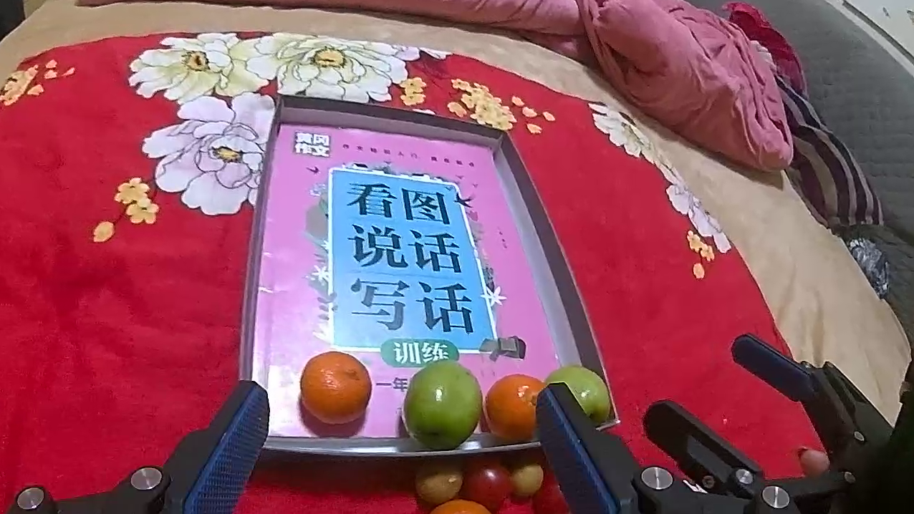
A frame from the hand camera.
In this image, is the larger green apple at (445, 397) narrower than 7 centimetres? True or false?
True
